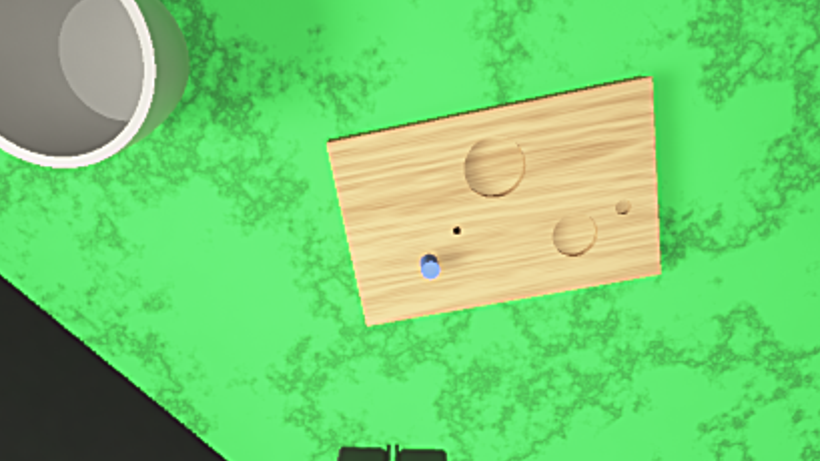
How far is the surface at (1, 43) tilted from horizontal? Approximately 84 degrees
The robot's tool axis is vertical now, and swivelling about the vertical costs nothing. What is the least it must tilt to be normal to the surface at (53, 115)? Approximately 82 degrees
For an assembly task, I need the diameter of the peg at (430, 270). Approximately 9 mm
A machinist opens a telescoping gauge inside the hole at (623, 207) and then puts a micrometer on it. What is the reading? Approximately 8 mm
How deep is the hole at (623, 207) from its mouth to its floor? Approximately 4 mm
